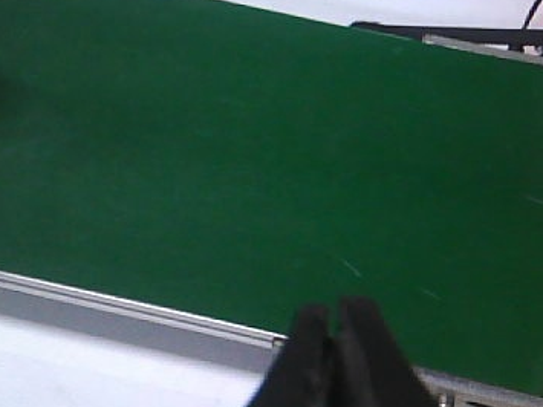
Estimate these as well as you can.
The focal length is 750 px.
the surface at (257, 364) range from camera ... 350 mm
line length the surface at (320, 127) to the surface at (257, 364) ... 112 mm
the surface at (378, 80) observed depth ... 335 mm
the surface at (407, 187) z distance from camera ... 313 mm
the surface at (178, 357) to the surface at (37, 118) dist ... 124 mm
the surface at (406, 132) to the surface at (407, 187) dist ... 27 mm
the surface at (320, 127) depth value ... 326 mm
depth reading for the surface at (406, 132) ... 324 mm
